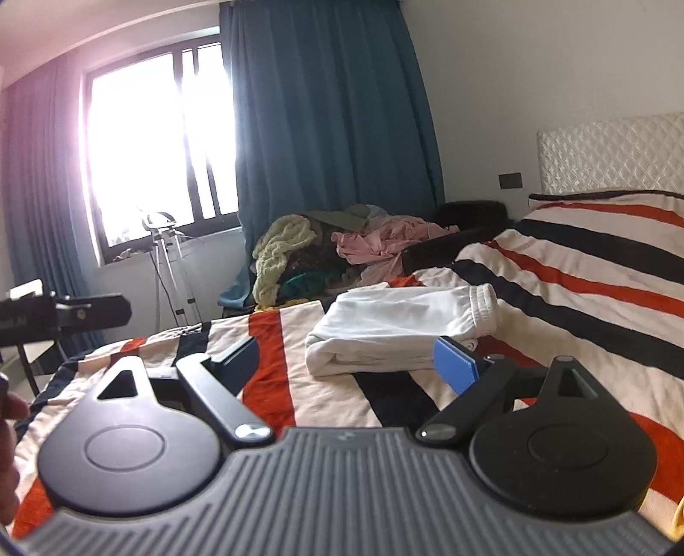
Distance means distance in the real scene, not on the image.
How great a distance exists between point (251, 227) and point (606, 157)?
183.9 cm

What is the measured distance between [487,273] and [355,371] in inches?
19.86

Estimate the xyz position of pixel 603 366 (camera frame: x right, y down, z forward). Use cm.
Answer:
(41.0, 16.5, 36.2)

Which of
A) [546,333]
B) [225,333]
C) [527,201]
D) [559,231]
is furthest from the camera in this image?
[527,201]

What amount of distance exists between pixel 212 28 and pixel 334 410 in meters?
2.376

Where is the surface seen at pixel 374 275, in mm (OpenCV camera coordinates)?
(131, 58, 1502)

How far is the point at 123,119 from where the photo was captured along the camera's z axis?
1.631 meters

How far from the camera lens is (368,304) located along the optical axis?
0.706 meters

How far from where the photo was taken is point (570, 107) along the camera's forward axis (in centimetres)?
102.7

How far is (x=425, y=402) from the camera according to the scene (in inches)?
17.13

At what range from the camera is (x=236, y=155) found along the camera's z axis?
1727mm

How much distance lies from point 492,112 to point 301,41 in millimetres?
1307

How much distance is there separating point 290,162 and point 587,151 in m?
1.605

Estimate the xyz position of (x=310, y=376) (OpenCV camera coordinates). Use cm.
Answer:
(-6.8, 21.4, 56.8)

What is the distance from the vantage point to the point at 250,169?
1.763 m

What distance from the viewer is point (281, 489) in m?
0.042

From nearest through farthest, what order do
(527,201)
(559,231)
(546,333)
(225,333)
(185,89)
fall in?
1. (546,333)
2. (225,333)
3. (559,231)
4. (527,201)
5. (185,89)

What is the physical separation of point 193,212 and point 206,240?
0.264 metres

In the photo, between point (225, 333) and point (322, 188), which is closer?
point (225, 333)

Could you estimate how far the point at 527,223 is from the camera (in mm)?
1063

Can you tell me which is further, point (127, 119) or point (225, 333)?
point (127, 119)

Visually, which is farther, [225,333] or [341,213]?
[341,213]

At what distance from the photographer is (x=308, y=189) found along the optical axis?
191.8cm
